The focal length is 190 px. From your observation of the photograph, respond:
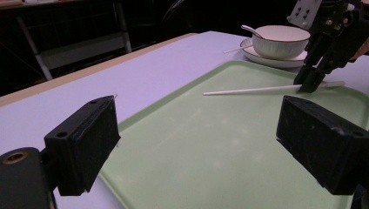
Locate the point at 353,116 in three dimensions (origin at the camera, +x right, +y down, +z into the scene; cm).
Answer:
(25.9, 1.8, 28.7)

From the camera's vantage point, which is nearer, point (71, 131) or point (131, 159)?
point (71, 131)

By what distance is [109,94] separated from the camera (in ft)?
1.218

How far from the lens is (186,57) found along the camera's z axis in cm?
51.3

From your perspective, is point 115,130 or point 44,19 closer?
point 115,130

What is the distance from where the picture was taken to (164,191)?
200 millimetres

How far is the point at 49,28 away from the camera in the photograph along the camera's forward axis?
1.620m

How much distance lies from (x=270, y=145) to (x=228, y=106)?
0.316 feet

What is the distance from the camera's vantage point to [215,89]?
1.204 feet

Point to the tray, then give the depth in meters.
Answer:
[209, 144], 0.252 meters

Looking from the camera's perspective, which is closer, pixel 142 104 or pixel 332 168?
pixel 332 168

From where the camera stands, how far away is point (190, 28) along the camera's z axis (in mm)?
943

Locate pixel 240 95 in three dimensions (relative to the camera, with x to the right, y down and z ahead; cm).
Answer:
(10.3, -1.7, 34.7)

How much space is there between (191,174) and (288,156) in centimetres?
12.1

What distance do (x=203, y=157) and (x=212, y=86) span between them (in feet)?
0.579

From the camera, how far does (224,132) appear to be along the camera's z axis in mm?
268

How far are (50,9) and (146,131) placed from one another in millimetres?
1184

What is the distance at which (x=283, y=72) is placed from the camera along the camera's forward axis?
0.391 meters
